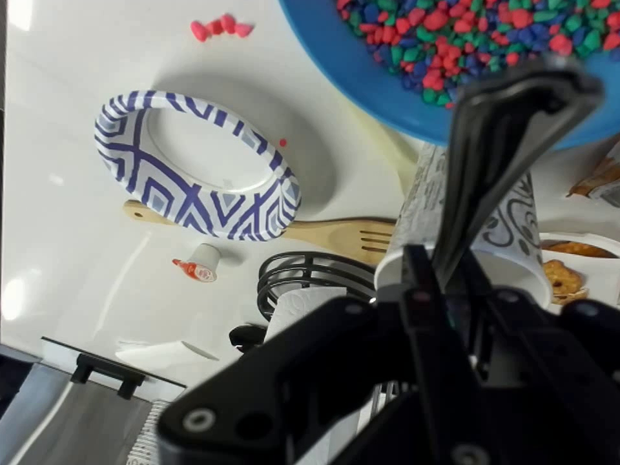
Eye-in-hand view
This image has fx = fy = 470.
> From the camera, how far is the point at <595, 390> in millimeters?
Approx. 81 mm
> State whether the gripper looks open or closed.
It looks closed.
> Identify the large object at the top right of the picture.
It is a blue bowl or dish holding many small red, green and blue pebble-like pieces.
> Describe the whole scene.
A black gripper reaches over a glossy white surface scattered with household items. A patterned paper bowl sits on the left above a slotted wooden utensil, and a blue container of colourful pebble-like pieces is at the top right. A white cup with a dark printed design, a black wire holder and some packaged food are also in view.
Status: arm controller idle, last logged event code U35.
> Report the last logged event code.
The last logged event code is U35.
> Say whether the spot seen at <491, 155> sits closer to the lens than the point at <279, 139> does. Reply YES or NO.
YES
